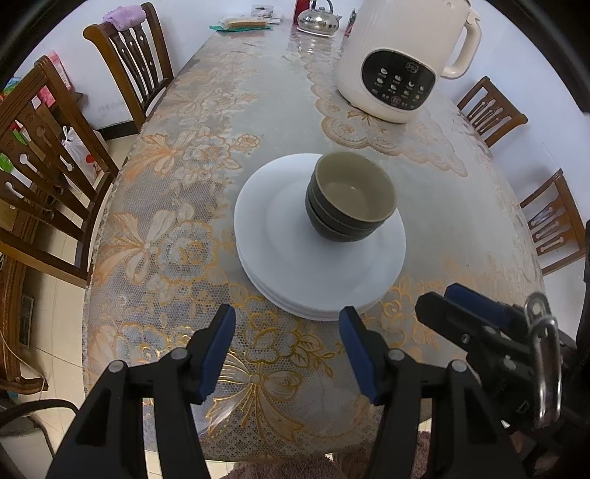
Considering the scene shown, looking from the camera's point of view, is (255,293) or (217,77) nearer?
(255,293)

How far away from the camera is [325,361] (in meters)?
0.153

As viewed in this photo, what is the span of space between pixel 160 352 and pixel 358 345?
0.138 m

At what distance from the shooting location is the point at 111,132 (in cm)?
106.9

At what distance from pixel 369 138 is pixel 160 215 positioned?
0.263 meters

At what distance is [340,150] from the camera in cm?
23.7

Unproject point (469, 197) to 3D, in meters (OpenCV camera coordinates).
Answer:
(0.292, -0.085, 0.262)

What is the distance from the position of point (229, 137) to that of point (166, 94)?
0.544 ft

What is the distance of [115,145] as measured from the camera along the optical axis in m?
1.089

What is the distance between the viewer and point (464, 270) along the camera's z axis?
207 mm

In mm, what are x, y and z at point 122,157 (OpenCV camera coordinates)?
(-1029, -590, 1056)

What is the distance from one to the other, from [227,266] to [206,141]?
144 millimetres

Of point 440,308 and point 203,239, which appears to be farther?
point 203,239

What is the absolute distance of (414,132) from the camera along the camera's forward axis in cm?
29.3

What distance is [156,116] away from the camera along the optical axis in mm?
222

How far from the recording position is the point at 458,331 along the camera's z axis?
89 millimetres

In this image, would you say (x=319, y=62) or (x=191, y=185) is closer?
(x=191, y=185)
